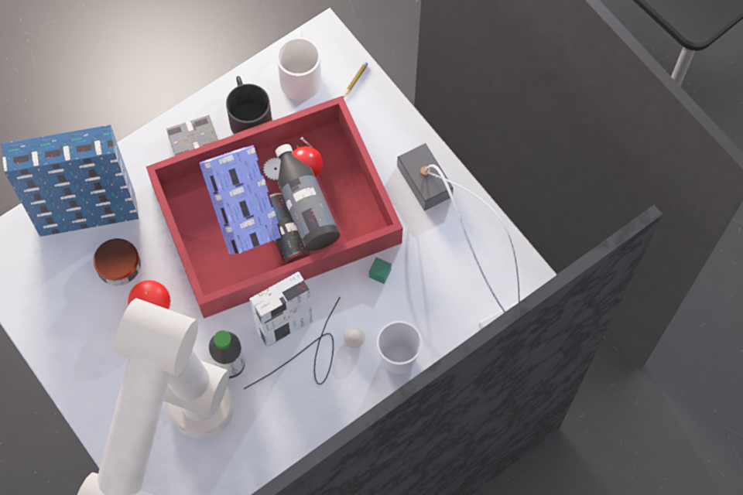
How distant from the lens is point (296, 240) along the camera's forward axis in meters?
2.643

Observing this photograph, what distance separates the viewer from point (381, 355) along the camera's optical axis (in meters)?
2.517

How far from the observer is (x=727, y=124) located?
11.834 feet

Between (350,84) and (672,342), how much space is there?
1094mm

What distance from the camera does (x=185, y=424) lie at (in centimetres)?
253.0

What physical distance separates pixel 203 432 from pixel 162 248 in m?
0.381

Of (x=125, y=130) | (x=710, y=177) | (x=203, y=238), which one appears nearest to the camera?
(x=710, y=177)

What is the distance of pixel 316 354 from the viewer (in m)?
2.614

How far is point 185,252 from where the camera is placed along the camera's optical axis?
102.82 inches

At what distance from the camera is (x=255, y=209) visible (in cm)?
261.9

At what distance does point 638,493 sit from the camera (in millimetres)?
3247

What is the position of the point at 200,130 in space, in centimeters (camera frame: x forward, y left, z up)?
(275.8, 33.1, 22.7)

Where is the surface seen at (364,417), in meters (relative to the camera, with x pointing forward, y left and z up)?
(2.034, 0.011, -0.243)

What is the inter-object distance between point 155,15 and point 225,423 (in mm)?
1531

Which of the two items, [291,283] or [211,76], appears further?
[211,76]

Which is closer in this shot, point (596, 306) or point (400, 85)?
point (596, 306)

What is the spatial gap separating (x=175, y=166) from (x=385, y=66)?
109.9 cm
